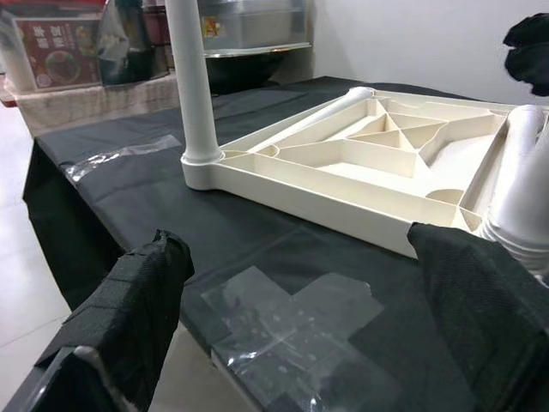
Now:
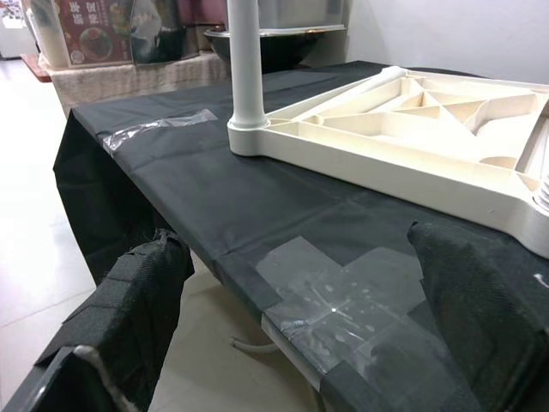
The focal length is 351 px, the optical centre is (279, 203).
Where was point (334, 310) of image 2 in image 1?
[279, 340]
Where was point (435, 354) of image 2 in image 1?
[370, 380]
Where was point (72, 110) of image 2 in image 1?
[36, 138]
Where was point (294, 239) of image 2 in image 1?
[248, 269]
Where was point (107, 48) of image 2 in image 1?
[74, 70]
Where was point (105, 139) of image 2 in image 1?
[68, 169]
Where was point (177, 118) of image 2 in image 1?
[141, 146]
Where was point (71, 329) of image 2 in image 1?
on the gripper
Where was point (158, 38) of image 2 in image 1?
[126, 59]
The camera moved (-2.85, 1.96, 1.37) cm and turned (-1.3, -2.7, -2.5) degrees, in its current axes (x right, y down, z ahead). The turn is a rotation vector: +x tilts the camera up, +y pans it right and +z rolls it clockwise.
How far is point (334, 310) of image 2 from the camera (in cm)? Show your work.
Match in image 1: (279, 340)
Lens distortion: small
Without the rotation = (279, 340) rotated by (1.3, 2.7, 2.5) degrees = (290, 331)
Shift in x = 290 − 334 = -44 px
Pixels from centre = 290 − 279 = 11 px
Depth = (focal length × move right − pixels from centre × move ahead) ÷ shift = (351 × (-2.85) − 11 × 1.37) ÷ (-44) = (-1000.35 − 15.07) ÷ (-44) = -1015.42 ÷ (-44) = 23.1 cm
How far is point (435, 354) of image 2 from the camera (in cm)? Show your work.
Match in image 1: (370, 380)
Lens distortion: small
Without the rotation = (370, 380) rotated by (1.3, 2.7, 2.5) degrees = (379, 376)
Shift in x = 379 − 435 = -56 px
Pixels from centre = 379 − 279 = 100 px
Depth = (focal length × move right − pixels from centre × move ahead) ÷ shift = (351 × (-2.85) − 100 × 1.37) ÷ (-56) = (-1000.35 − 137) ÷ (-56) = -1137.35 ÷ (-56) = 20.3 cm
